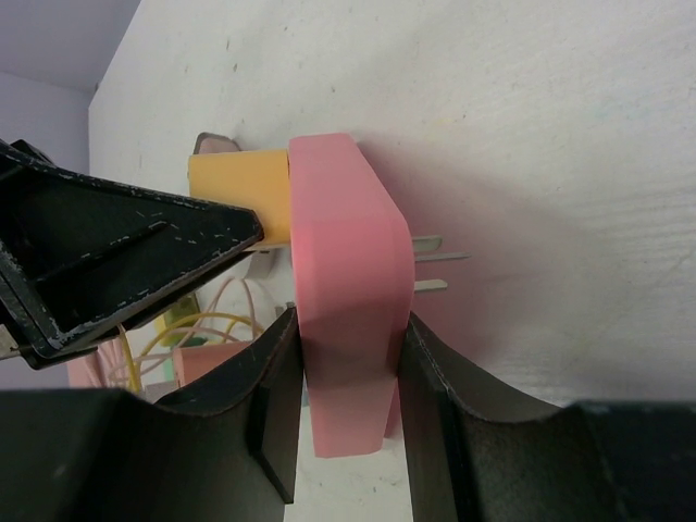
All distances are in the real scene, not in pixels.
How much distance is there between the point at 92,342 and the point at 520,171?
173 millimetres

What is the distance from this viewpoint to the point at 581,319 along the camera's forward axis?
0.140 meters

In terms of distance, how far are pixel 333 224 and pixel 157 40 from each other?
0.487m

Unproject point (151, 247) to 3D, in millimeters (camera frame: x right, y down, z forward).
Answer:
(-77, -8, 160)

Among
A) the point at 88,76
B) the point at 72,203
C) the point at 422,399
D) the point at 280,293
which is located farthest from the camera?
the point at 88,76

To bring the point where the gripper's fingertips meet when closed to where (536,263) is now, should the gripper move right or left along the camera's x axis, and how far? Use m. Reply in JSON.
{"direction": "right", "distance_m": 0.065}

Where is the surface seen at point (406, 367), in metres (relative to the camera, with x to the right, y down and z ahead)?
(0.013, 0.027, 0.115)

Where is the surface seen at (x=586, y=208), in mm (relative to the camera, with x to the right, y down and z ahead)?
(75, -20, 139)

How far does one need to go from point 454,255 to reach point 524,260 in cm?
3.0

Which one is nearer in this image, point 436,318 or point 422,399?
point 422,399

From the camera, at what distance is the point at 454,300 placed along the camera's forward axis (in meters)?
0.177

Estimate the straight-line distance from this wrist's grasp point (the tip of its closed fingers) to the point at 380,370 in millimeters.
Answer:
23

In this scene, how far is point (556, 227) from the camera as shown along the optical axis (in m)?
0.147

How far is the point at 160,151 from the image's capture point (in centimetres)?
46.0

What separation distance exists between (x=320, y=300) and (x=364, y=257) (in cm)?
1.6

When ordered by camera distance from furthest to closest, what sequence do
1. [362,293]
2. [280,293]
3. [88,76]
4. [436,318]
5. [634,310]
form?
[88,76] > [280,293] > [436,318] > [634,310] > [362,293]

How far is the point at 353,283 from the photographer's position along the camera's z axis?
107 mm

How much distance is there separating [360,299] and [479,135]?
0.320ft

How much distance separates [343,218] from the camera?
0.367 feet

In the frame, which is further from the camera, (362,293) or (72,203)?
(72,203)

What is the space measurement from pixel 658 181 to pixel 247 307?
255 millimetres

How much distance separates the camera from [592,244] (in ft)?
0.452

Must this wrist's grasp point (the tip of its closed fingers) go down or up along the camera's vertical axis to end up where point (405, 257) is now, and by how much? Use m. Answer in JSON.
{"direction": "up", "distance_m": 0.021}

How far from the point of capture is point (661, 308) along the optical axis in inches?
4.86

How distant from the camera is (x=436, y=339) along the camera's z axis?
0.366 ft

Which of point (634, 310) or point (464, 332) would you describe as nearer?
point (634, 310)

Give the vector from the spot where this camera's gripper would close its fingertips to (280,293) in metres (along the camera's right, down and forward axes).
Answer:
(-0.048, -0.002, 0.128)
